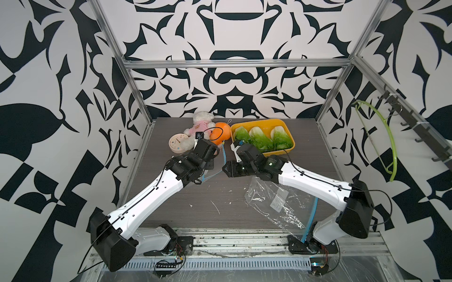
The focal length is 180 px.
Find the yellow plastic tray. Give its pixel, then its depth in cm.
(271, 135), 108.2 cm
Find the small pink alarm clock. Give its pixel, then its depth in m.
(175, 145), 1.051 m
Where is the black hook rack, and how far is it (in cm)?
(445, 155), 51.4 cm
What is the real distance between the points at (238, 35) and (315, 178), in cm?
73.6
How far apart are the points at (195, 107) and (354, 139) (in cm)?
94.3
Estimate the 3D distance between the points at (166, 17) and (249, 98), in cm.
61.8
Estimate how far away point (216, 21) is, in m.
0.81
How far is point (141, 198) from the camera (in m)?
0.44
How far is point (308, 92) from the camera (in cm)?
112.9
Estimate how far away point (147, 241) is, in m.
0.52
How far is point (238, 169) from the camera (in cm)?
67.8
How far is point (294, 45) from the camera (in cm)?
89.1
